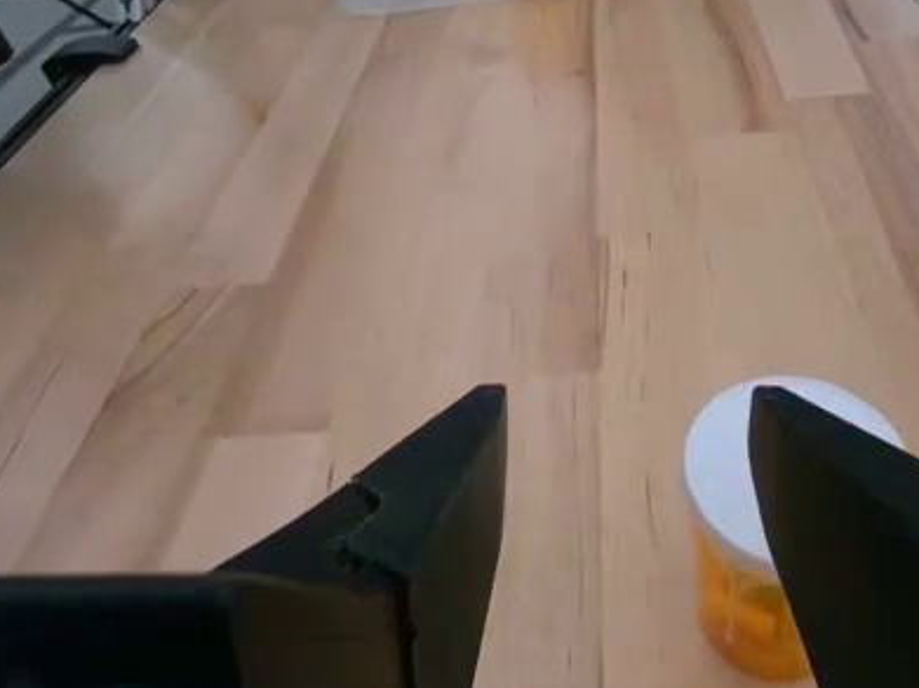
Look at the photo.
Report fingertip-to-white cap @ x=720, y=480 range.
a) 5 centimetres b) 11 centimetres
a)
